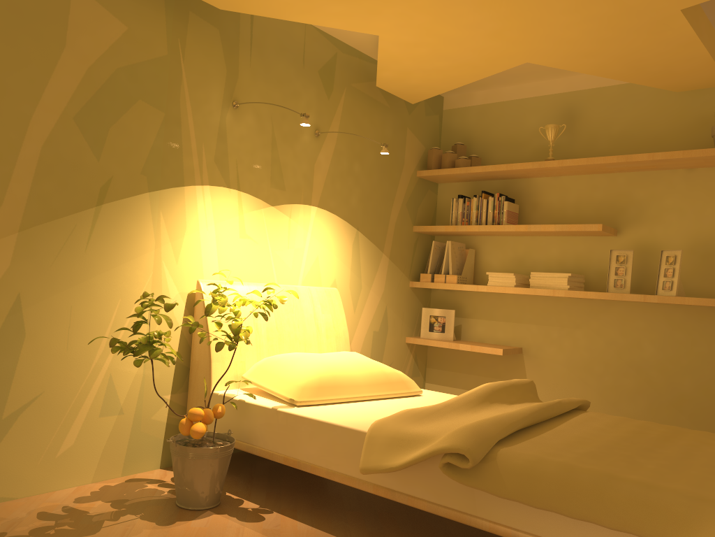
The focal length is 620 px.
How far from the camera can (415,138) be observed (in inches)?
175

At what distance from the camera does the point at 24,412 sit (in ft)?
7.90

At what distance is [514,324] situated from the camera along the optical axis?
4.26 m

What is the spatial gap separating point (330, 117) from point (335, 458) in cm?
214

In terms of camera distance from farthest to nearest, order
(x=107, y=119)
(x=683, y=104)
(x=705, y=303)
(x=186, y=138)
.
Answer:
1. (x=683, y=104)
2. (x=705, y=303)
3. (x=186, y=138)
4. (x=107, y=119)

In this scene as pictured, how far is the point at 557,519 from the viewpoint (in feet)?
5.94

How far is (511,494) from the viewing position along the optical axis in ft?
6.02

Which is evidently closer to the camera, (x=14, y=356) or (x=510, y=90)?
(x=14, y=356)

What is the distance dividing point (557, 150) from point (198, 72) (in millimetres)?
2409

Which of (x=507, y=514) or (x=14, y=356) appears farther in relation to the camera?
(x=14, y=356)

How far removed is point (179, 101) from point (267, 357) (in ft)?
4.19

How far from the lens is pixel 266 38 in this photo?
3.31m

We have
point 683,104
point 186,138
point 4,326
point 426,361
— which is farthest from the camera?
point 426,361

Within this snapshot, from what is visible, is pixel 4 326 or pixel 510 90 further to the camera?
pixel 510 90

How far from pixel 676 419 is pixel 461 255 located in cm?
169

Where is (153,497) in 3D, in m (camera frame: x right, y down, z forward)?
(-0.83, 0.93, 2.52)

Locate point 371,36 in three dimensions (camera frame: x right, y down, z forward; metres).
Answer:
(0.09, -1.38, 3.69)

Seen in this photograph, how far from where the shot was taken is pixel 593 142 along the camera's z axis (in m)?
4.00

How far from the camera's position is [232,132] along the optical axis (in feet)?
10.4

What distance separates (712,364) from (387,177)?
225 centimetres

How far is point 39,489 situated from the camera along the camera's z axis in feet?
8.07

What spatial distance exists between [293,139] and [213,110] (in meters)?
0.56

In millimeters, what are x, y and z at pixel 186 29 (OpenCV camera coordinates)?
(-808, -1127, 2917)
